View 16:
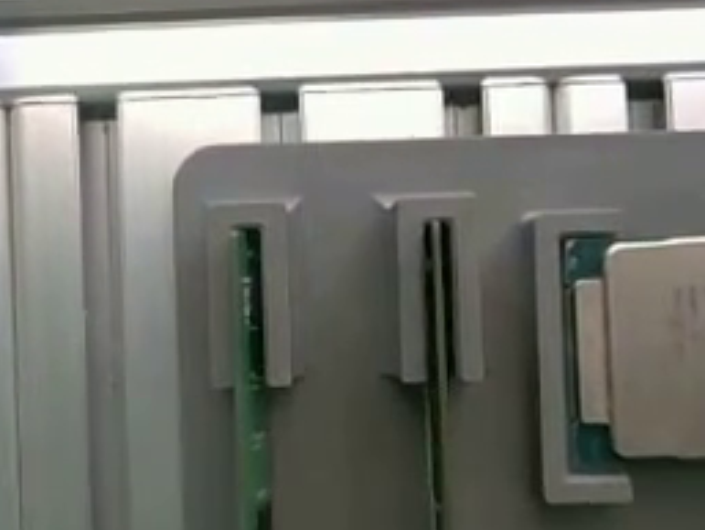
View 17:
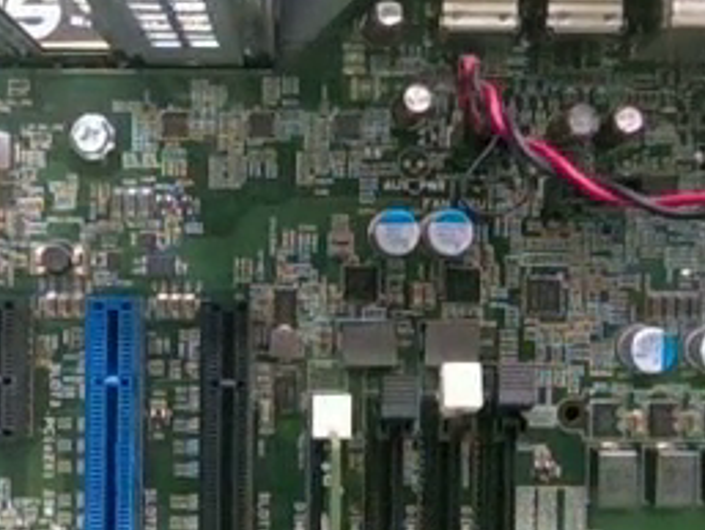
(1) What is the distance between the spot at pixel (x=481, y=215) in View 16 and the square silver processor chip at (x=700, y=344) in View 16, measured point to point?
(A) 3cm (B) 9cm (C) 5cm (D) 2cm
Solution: (C) 5cm
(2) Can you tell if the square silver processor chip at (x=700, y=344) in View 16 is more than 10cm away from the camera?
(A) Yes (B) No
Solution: (A) Yes
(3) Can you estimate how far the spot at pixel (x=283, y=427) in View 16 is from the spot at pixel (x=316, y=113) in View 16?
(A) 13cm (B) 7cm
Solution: (B) 7cm
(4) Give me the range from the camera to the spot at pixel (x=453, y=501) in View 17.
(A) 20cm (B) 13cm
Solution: (A) 20cm
